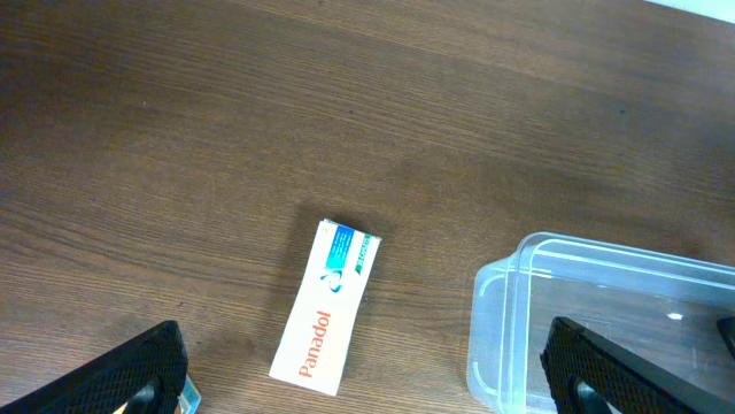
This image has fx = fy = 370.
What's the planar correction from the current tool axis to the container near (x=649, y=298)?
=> Right 267 mm / down 160 mm
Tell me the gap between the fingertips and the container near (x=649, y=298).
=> About 374 mm
